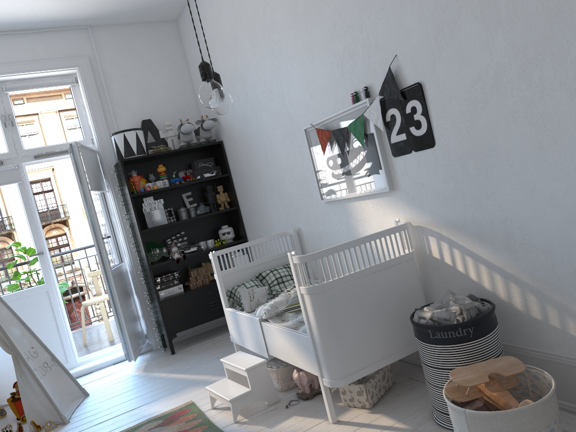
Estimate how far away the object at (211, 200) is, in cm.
461.5
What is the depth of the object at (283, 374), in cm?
296.5
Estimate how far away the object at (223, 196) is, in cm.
459.5
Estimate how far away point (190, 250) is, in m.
4.390
